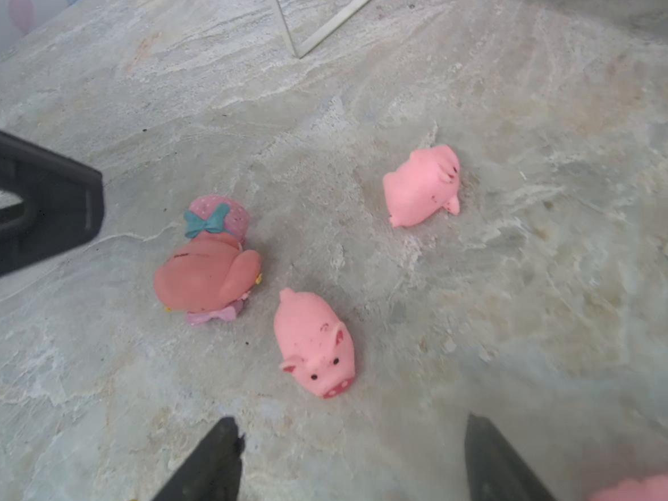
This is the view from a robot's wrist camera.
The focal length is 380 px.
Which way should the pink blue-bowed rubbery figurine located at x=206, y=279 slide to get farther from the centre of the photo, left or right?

Left.

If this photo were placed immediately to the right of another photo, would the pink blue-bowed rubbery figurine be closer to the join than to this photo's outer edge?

Yes.

